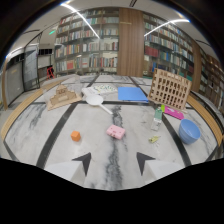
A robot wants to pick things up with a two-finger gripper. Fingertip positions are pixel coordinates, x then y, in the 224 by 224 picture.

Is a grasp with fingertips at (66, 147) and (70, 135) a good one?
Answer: No

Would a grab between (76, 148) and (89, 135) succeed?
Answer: No

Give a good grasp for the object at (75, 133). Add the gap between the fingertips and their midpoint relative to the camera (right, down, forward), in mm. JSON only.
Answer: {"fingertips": [[69, 134], [83, 141]], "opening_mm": 76, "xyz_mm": [-145, 101, 321]}

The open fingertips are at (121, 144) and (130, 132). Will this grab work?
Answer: No

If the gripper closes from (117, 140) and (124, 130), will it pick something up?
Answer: Yes

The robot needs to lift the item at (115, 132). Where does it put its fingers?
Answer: [[117, 142], [126, 131]]

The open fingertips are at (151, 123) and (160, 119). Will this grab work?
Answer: No

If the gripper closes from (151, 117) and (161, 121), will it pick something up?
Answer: Yes

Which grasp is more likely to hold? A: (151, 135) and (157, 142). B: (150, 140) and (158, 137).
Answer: A

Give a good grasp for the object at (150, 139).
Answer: [[150, 135], [158, 142]]

